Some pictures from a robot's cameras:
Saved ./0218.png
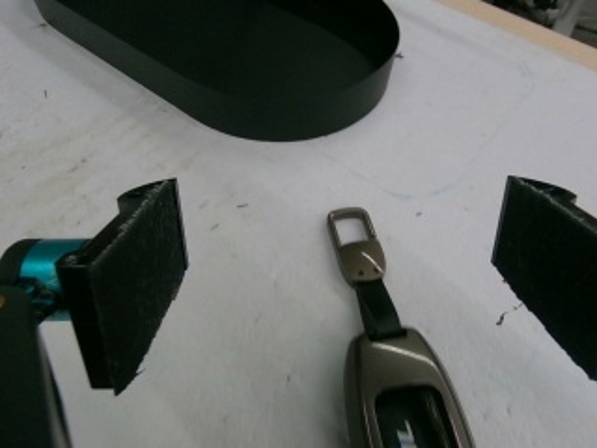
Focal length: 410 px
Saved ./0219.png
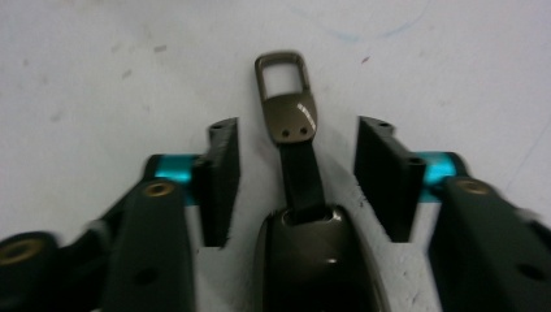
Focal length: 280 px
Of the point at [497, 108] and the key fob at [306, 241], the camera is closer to the key fob at [306, 241].
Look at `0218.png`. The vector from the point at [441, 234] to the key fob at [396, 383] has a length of 8.8 cm.
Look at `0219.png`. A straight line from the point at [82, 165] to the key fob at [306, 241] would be 8.8 cm long.
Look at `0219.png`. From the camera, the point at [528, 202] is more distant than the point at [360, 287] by 3.0 cm.
